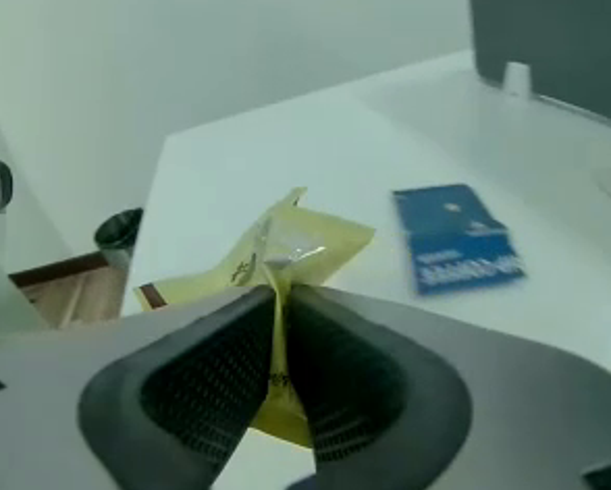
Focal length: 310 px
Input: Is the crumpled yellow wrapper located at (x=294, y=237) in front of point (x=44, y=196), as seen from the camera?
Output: yes
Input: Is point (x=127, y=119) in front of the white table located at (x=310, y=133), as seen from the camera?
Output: no
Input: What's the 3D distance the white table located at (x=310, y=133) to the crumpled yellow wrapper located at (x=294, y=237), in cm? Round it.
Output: It comes to 38 centimeters.
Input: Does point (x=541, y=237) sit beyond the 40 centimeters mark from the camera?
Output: no
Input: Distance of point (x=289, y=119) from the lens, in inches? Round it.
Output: Roughly 21 inches.
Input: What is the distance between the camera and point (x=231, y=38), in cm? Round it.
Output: Close to 101 centimeters.
